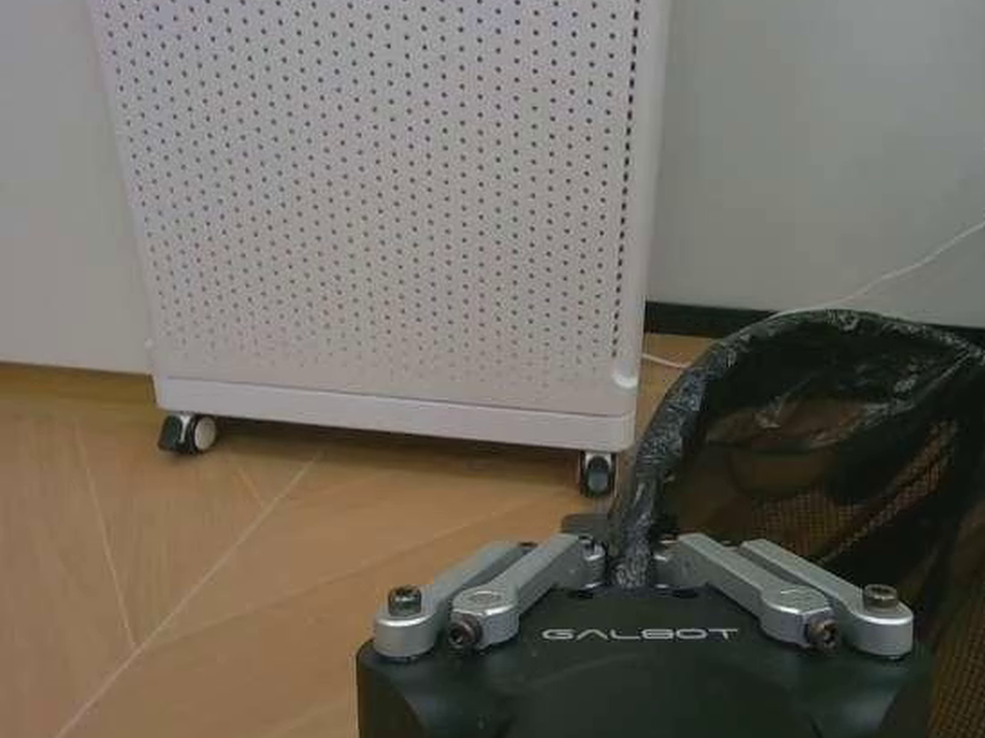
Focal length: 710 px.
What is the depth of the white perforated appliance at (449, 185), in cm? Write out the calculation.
Real size ≈ 53.3 cm
Edge pixels: (127, 185), (651, 185)
Size in pixels = 651 - 127 = 524 px
Distance from the camera = focal length × real size / size in pixels = 710 × 53.3 / 524 = 72.2 cm
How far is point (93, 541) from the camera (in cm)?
69.5
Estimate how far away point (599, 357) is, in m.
0.740
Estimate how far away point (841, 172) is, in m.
1.152
